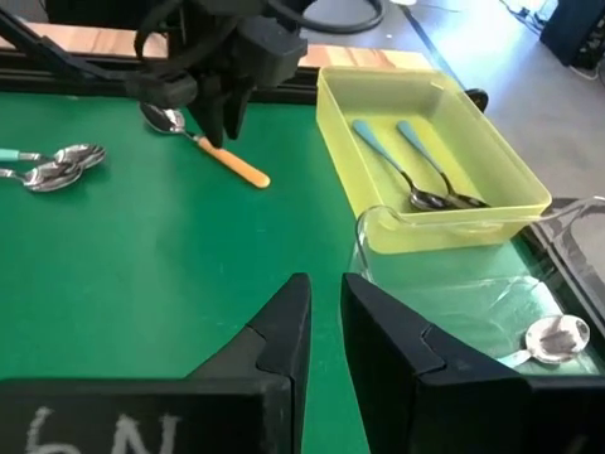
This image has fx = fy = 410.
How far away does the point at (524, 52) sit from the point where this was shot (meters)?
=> Around 2.932 meters.
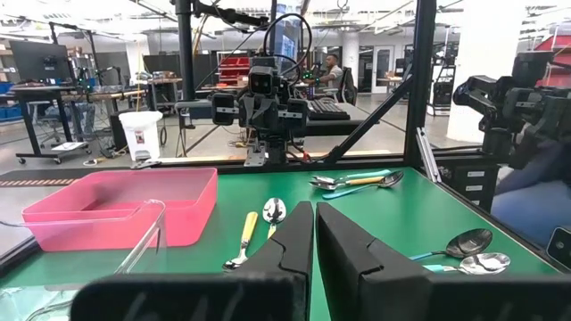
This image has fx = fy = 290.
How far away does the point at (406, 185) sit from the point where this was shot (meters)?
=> Around 0.625 meters.
